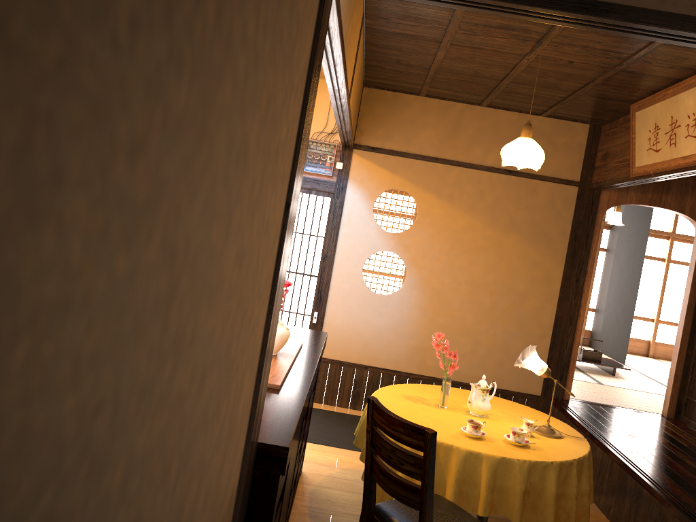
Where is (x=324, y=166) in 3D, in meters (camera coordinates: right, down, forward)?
(-0.22, -0.72, 5.68)

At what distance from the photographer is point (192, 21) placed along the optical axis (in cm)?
69

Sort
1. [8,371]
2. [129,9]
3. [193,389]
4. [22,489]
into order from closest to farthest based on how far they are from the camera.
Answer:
[8,371] < [22,489] < [129,9] < [193,389]

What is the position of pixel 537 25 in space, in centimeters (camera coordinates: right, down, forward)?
(110, -127, 350)

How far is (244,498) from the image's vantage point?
184 cm

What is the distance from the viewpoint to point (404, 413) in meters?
3.50

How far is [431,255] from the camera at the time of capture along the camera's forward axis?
224 inches

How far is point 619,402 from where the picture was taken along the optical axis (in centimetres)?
599

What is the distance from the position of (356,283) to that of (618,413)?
267 cm

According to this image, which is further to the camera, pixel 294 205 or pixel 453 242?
pixel 453 242

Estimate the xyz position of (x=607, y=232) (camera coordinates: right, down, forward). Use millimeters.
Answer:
(6044, -250, 14008)

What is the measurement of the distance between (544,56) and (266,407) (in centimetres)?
300

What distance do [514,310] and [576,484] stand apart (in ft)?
8.60

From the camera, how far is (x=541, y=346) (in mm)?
5690

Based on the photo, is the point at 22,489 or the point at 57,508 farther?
the point at 57,508

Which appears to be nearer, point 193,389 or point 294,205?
point 193,389

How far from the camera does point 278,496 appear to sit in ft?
6.71

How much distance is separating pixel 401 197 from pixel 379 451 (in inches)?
556

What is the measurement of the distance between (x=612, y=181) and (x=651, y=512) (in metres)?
2.65

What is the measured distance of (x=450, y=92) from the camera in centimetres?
539

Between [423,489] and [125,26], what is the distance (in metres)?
2.31

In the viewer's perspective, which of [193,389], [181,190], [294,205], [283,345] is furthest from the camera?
[283,345]

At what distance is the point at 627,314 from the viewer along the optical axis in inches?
344
